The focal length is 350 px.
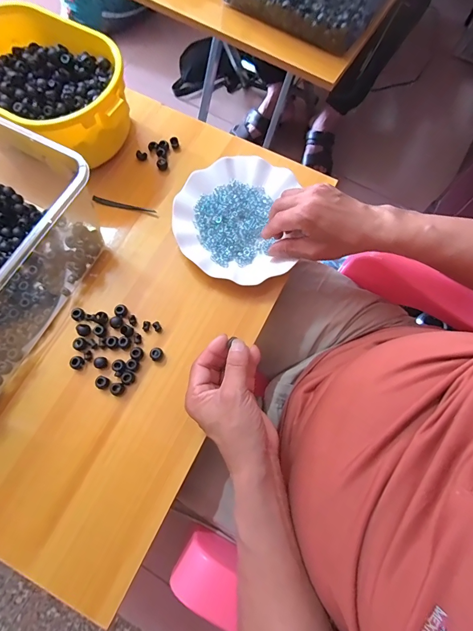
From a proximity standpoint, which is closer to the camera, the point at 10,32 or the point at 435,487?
the point at 435,487

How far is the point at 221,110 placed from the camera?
1.244m

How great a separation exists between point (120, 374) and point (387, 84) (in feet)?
4.522

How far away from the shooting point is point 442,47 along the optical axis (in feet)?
4.043

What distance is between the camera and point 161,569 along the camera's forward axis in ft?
2.529

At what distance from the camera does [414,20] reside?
84.7 centimetres

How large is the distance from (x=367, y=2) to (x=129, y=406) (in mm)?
732

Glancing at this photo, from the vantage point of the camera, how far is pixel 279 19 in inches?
23.90

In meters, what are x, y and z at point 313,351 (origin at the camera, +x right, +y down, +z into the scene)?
(0.111, 0.052, 0.503)

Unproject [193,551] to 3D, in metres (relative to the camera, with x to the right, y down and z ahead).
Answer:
(-0.045, 0.247, 0.367)

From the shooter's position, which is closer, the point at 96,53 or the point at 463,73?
the point at 96,53

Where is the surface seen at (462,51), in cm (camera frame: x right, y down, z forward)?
(79.3, -92.6, 122.9)

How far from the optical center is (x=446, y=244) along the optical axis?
1.278 feet

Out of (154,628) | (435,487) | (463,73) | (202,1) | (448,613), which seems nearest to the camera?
(448,613)

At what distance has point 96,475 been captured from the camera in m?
0.376

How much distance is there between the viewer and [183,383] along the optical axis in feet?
1.369

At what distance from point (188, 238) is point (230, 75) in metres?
1.038

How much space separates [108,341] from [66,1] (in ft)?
4.727

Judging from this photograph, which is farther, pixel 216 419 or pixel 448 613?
pixel 216 419

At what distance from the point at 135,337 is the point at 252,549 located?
0.834ft

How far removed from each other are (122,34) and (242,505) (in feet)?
5.263

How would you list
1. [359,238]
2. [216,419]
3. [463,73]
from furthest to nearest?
[463,73] → [359,238] → [216,419]

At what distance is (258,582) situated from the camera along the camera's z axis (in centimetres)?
30.7
